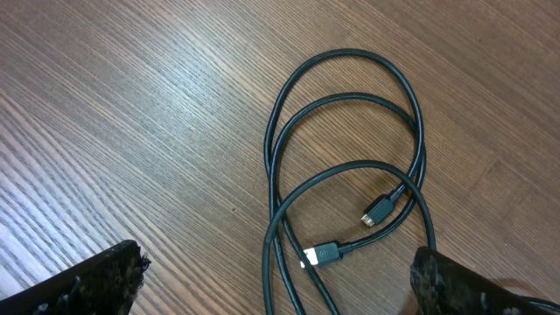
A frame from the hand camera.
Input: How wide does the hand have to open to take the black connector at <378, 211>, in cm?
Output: Approximately 1.6 centimeters.
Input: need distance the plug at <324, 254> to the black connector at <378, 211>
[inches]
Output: Approximately 2.1 inches.
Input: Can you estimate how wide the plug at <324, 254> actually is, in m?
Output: Approximately 0.015 meters.
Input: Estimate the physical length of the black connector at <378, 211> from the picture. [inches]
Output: Approximately 1.1 inches.
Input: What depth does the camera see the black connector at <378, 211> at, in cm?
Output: Approximately 21.7 centimeters.
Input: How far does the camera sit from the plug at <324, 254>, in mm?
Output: Approximately 211 millimeters.
